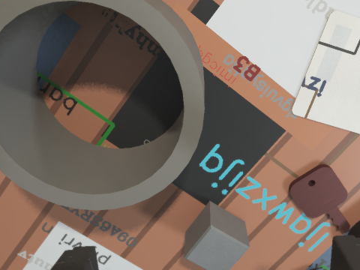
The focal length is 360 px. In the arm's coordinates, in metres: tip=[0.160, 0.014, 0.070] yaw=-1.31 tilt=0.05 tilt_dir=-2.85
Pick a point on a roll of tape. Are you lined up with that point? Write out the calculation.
Roll of tape: at (43, 140)
Going straight down, the gripper lands at: (210, 158)
Offset right in the image ≈ -0.077 m
Offset up in the image ≈ 0.024 m
Image right, in the arm's axes = (cos(yaw), sin(yaw)) = (cos(-1.31), sin(-1.31)) = (0.258, -0.966)
Image up, in the arm's axes = (-sin(yaw), cos(yaw)) = (0.966, 0.258)
Move = offset right * image right + offset up * image up = -0.077 * (0.258, -0.966) + 0.024 * (0.966, 0.258) = (0.003, 0.081) m
Goal = tip + move = (0.160, 0.014) + (0.003, 0.081) = (0.163, 0.095) m
Length of the move = sqrt(0.003^2 + 0.081^2) = 0.081 m
Lined up (within 0.02 m)? 0.081 >= 0.02, so no
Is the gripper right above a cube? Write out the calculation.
Cube: at (216, 238)
Going straight down, the gripper lands at: (210, 158)
Offset right in the image ≈ 0.001 m
Offset up in the image ≈ -0.034 m
Image right, in the arm's axes = (cos(yaw), sin(yaw)) = (cos(-1.31), sin(-1.31)) = (0.258, -0.966)
Image up, in the arm's axes = (-sin(yaw), cos(yaw)) = (0.966, 0.258)
Move = offset right * image right + offset up * image up = 0.001 * (0.258, -0.966) + (-0.034) * (0.966, 0.258) = (-0.033, -0.010) m
Goal = tip + move = (0.160, 0.014) + (-0.033, -0.010) = (0.127, 0.004) m
Length of the move = sqrt((-0.033)^2 + (-0.010)^2) = 0.034 m
Lined up (within 0.02 m)? 0.034 >= 0.02, so no
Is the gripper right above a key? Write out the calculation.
Key: at (320, 195)
Going straight down, the gripper lands at: (210, 158)
Offset right in the image ≈ 0.062 m
Offset up in the image ≈ -0.025 m
Image right, in the arm's axes = (cos(yaw), sin(yaw)) = (cos(-1.31), sin(-1.31)) = (0.258, -0.966)
Image up, in the arm's axes = (-sin(yaw), cos(yaw)) = (0.966, 0.258)
Move = offset right * image right + offset up * image up = 0.062 * (0.258, -0.966) + (-0.025) * (0.966, 0.258) = (-0.008, -0.066) m
Goal = tip + move = (0.160, 0.014) + (-0.008, -0.066) = (0.152, -0.052) m
Length of the move = sqrt((-0.008)^2 + (-0.066)^2) = 0.066 m
Lined up (within 0.02 m)? 0.066 >= 0.02, so no
